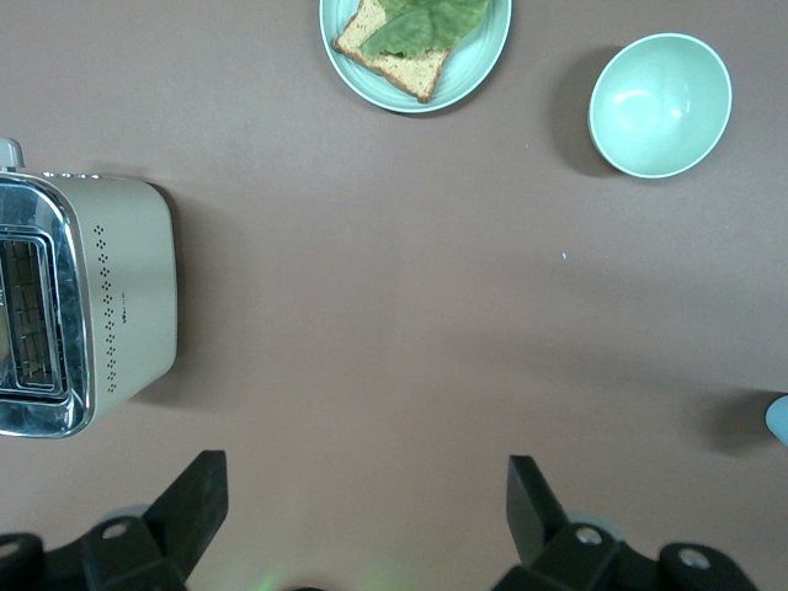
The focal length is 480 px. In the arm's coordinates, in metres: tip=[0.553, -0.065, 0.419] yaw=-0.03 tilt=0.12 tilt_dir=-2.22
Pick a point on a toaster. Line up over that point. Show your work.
Toaster: pixel (89, 325)
Spot straight below the gripper: (413, 287)
Offset right in the picture ≈ -0.297 m
Offset up in the picture ≈ -0.008 m
Picture right, in the arm's axes = (cos(yaw), sin(yaw)) = (cos(-0.03), sin(-0.03)) = (1.000, -0.030)
Picture up, in the arm's axes = (-sin(yaw), cos(yaw)) = (0.030, 1.000)
Move = offset right × picture right + offset up × picture up = -0.297 × (1.000, -0.030) + (-0.008) × (0.030, 1.000) = (-0.297, 0.001) m
Goal = tip + move = (0.553, -0.065) + (-0.297, 0.001) = (0.256, -0.064) m
Distance to move = √((-0.297)² + 0.001²) = 0.297 m
Lined up already (within 0.02 m)? 0.297 ≥ 0.02, so no
